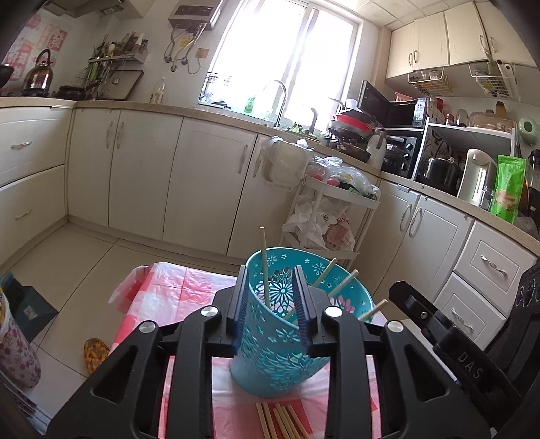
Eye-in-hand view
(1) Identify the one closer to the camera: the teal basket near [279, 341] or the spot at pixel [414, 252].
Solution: the teal basket near [279, 341]
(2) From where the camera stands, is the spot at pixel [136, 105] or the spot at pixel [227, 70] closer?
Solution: the spot at pixel [136, 105]
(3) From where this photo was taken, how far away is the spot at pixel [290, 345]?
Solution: 5.5 inches
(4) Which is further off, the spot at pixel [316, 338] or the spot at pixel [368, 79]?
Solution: the spot at pixel [368, 79]
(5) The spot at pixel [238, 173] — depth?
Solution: 39.4 inches
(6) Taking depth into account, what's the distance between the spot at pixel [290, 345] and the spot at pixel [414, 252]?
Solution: 37.7 inches
